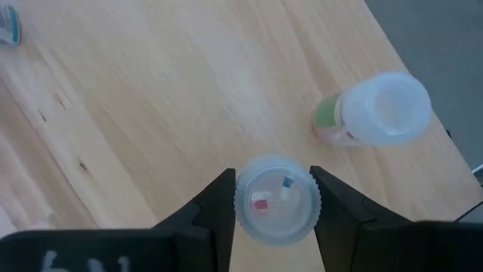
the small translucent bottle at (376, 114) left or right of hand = right
